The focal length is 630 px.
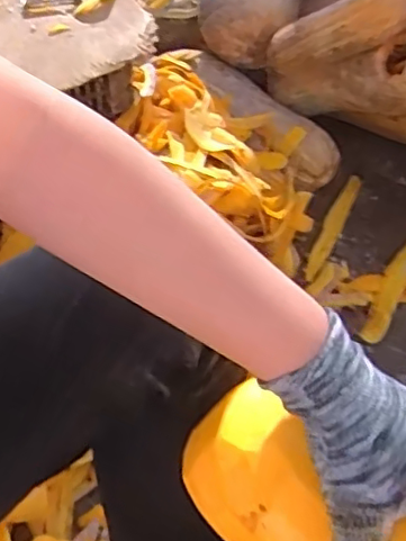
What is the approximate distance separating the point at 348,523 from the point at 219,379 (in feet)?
0.425

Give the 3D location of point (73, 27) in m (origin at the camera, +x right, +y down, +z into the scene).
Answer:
(-0.182, -0.346, 0.846)

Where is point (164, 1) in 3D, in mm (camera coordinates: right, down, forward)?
(-73, -523, 1179)

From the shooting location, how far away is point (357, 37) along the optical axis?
0.920 meters

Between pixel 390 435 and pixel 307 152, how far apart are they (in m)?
0.703

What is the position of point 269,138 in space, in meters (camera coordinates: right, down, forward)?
(0.100, -0.212, 1.013)

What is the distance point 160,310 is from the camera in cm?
36.9

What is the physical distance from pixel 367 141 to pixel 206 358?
796 millimetres

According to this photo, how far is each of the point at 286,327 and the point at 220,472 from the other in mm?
113

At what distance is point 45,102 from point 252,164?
660 mm

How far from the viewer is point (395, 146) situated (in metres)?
1.136

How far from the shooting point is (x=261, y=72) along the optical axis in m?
1.064

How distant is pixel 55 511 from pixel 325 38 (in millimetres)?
725

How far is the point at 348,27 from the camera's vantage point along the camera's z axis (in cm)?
91.7

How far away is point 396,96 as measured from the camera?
3.176 feet

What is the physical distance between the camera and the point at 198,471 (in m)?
0.425

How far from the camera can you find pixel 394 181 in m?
1.104

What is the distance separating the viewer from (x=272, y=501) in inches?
15.38
